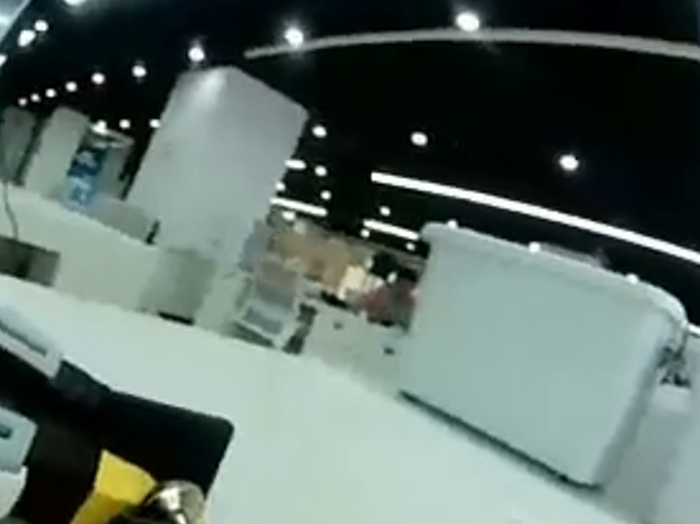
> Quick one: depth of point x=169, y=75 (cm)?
493.7
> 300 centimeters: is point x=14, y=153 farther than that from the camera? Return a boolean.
true
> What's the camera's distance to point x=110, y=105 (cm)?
504.0
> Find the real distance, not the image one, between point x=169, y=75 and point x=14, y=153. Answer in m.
1.984
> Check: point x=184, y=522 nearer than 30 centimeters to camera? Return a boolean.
true
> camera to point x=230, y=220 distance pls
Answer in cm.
448.3
